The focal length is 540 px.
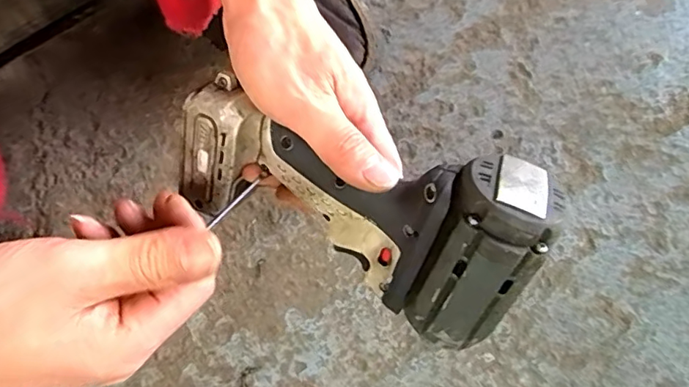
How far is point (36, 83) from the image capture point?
19.11 inches

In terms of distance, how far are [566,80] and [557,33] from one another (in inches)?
1.96

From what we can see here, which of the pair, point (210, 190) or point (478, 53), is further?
point (478, 53)

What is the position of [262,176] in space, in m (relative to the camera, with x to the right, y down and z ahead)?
(-0.048, -0.010, 0.313)

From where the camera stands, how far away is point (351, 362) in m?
0.43

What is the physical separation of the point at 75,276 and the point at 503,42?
0.42 meters

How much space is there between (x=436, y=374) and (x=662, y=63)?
0.35 m

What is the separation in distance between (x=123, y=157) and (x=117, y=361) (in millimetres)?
271

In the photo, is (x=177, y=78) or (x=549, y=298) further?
(x=177, y=78)

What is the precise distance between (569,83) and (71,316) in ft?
1.45

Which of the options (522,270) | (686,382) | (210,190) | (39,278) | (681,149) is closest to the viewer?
(39,278)

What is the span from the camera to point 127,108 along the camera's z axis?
48.1 centimetres

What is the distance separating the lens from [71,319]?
22.2 centimetres

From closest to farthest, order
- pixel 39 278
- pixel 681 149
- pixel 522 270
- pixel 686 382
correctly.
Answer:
pixel 39 278, pixel 522 270, pixel 686 382, pixel 681 149

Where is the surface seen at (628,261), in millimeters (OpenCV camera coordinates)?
(236, 56, 447)

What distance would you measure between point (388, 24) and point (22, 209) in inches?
14.10

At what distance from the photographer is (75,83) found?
0.49m

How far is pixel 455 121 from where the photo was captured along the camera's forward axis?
1.573 ft

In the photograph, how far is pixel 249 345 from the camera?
430mm

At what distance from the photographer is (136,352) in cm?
24.1

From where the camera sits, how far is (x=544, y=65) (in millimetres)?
496

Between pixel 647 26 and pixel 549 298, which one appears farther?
pixel 647 26

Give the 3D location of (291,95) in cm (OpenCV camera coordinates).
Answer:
(-2.7, -5.0, 27.3)
